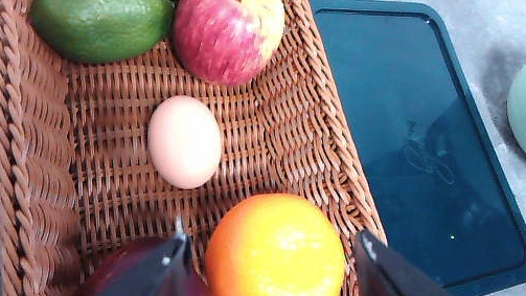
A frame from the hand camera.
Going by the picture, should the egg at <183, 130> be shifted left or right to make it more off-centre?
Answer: left
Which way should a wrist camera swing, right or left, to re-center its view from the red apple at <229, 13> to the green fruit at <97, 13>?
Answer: left
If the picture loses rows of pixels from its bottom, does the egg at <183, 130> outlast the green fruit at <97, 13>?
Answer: no
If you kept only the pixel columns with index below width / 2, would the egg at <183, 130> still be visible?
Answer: yes
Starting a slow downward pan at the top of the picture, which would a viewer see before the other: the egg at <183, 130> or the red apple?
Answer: the red apple
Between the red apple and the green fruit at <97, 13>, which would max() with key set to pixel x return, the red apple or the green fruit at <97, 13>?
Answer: the red apple
